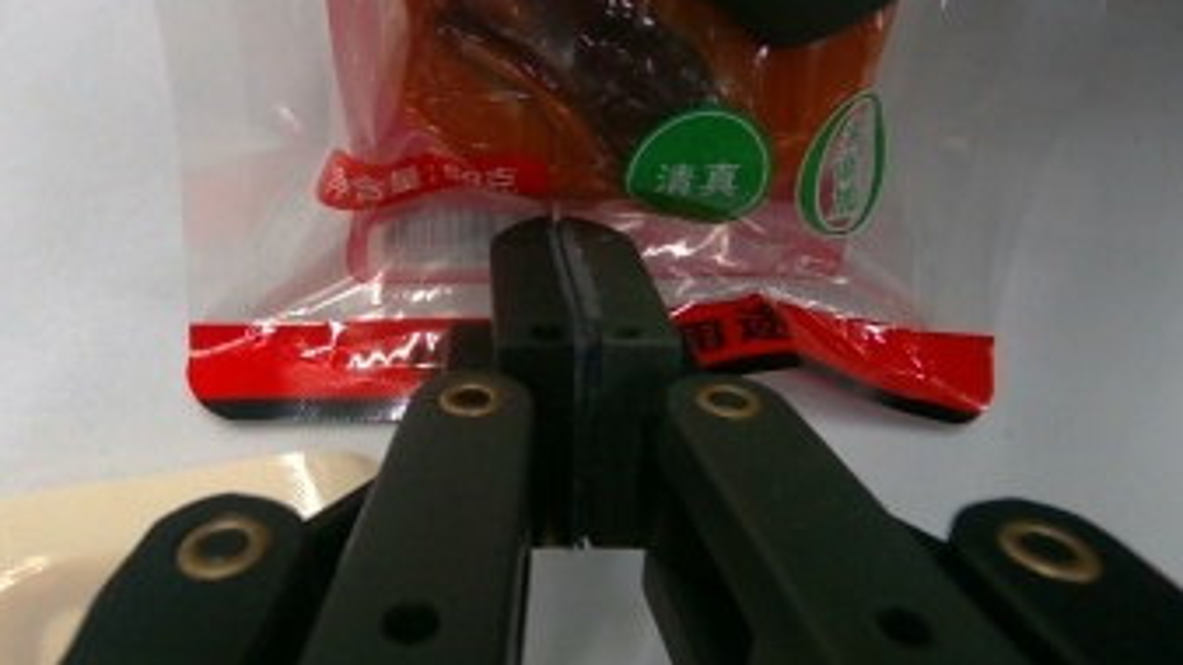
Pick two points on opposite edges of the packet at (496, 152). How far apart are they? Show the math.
Real size ≈ 14.8 cm
Endpoints: (180, 152), (1044, 152)
Size in pixels = 1044 - 180 = 864 px
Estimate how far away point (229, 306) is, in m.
0.107
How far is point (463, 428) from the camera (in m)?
0.069
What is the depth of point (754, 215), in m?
0.103
